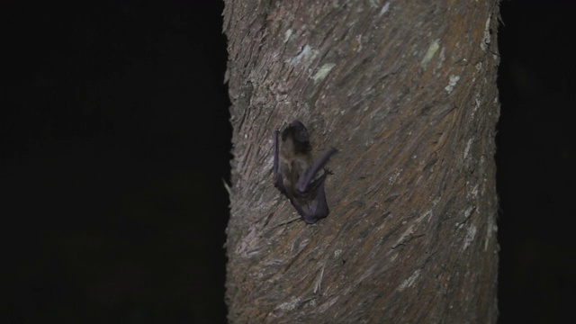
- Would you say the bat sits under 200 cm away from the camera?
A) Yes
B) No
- A
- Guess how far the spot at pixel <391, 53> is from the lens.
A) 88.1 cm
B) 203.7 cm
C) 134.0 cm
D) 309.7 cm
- A
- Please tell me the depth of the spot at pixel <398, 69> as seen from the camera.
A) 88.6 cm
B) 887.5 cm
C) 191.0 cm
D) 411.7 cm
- A
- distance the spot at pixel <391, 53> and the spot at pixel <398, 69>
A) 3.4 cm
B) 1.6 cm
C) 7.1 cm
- B
